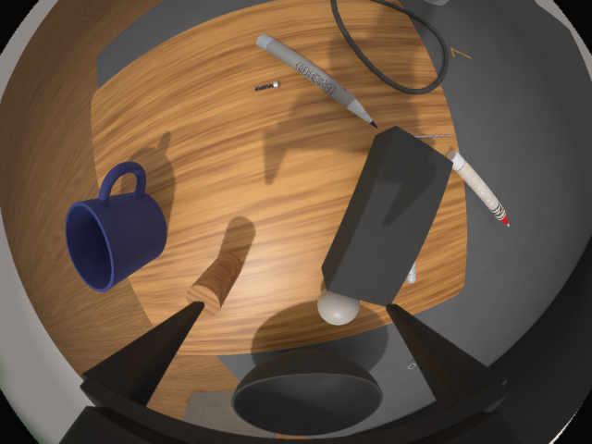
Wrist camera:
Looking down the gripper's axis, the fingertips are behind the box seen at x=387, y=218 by 0.055m.
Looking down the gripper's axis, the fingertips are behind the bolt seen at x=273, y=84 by 0.093m.
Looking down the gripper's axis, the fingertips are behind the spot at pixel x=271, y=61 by 0.098m.
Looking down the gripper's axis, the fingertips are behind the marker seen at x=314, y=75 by 0.085m.
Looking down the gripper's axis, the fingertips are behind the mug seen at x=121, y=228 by 0.038m.
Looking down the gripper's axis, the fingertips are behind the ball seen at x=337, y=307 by 0.064m.
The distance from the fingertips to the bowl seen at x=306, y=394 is 0.245m.
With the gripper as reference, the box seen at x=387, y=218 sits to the right.
